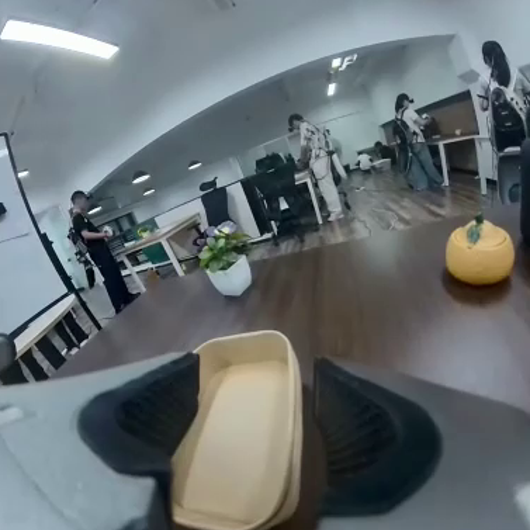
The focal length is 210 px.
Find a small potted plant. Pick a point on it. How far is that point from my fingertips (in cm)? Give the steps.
Where the fingertips would meet: pixel (245, 354), depth: about 10.7 cm
Small potted plant: pixel (224, 262), depth: about 40.9 cm
Forward = object depth - fingertip depth = 40.9 - 10.7 = 30.2 cm
Right of the fingertips: about -5.9 cm
Down from the fingertips: about -3.9 cm
Total distance = sqrt(forward^2 + right^2 + down^2) = sqrt(30.2^2 + (-5.9)^2 + (-3.9)^2) = 31.0 cm
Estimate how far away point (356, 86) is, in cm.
393.0
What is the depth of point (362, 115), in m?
4.24
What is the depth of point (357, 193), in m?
4.00
